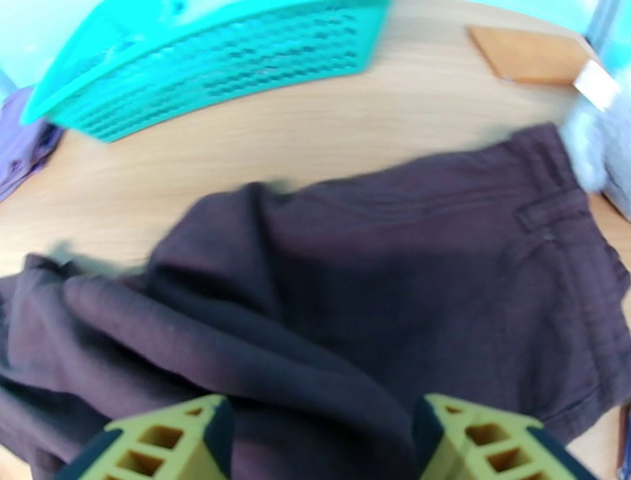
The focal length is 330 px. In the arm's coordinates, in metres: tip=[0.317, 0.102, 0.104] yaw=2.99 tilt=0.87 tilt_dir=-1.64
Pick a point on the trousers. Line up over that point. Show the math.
Trousers: pixel (379, 261)
Going straight down, the gripper lands at: (345, 395)
Error right in the image ≈ 0.022 m
Error up in the image ≈ 0.073 m
Image right, in the arm's axes = (cos(yaw), sin(yaw)) = (cos(2.99), sin(2.99)) = (-0.989, 0.151)
Image up, in the arm's axes = (-sin(yaw), cos(yaw)) = (-0.151, -0.989)
Move = error right * image right + error up * image up = 0.022 * (-0.989, 0.151) + 0.073 * (-0.151, -0.989) = (-0.033, -0.069) m
New position = tip + move = (0.317, 0.102) + (-0.033, -0.069) = (0.284, 0.033) m
Length of the move = sqrt((-0.033)^2 + (-0.069)^2) = 0.076 m
Lined up already (within 0.02 m)? 0.076 >= 0.02, so no
